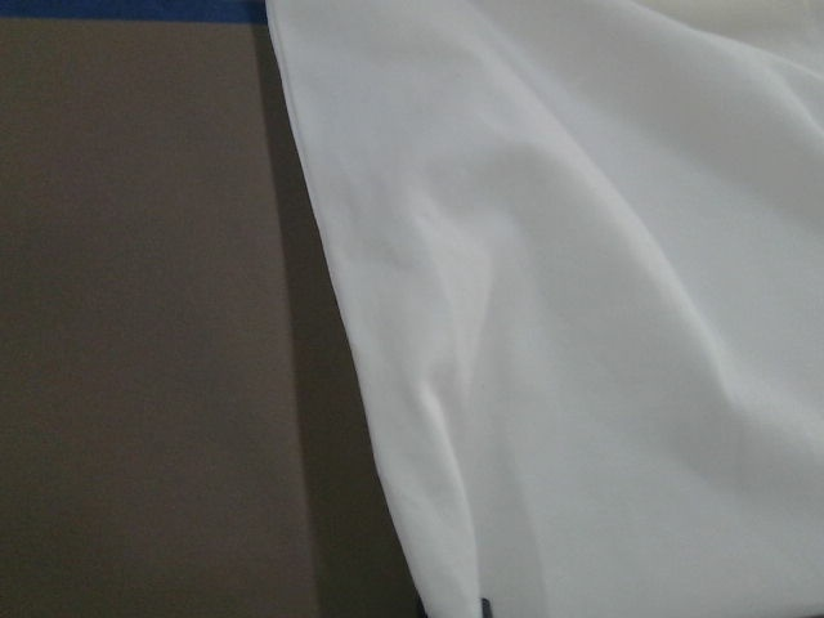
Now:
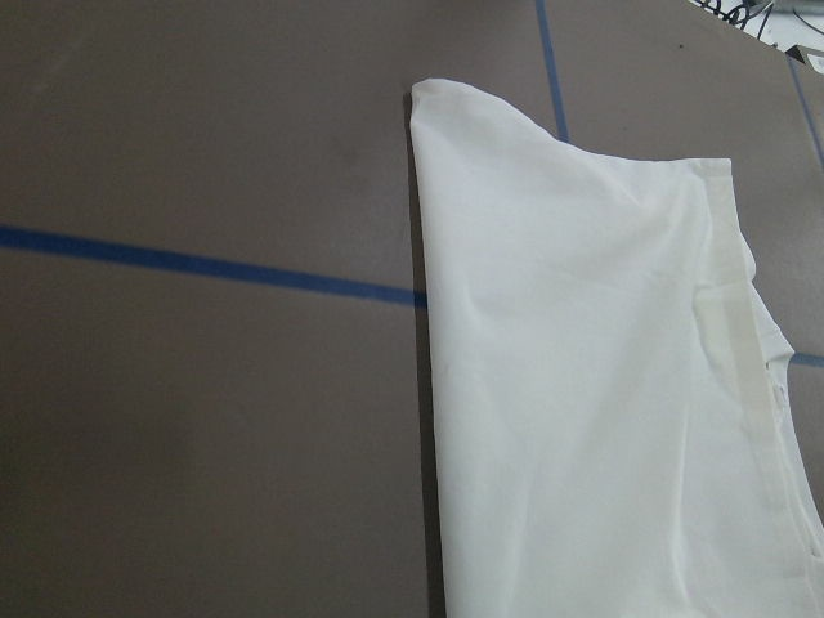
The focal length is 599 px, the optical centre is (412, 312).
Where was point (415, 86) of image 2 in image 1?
out of view
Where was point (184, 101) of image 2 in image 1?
out of view
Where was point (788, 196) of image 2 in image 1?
out of view
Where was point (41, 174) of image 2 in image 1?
out of view
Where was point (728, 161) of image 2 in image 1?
out of view
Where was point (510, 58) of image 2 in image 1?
out of view
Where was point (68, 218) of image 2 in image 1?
out of view
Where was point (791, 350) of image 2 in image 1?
out of view
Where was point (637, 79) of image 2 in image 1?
out of view
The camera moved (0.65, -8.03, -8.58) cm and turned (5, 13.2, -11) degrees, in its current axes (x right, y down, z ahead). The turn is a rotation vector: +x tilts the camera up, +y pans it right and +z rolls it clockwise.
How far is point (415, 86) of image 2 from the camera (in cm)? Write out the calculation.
Match in image 1: out of view, so can't triangulate
Estimated depth ≈ 39.4 cm
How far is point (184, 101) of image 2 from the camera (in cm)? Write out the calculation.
Match in image 1: out of view, so can't triangulate
Estimated depth ≈ 31.1 cm
